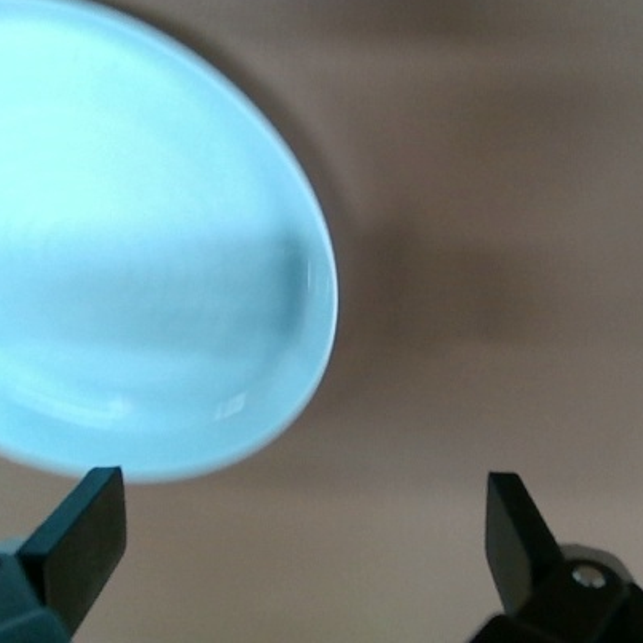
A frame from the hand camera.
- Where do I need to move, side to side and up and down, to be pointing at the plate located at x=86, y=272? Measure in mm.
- 84 mm to the left, 49 mm up
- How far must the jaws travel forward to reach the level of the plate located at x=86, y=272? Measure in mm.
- around 64 mm
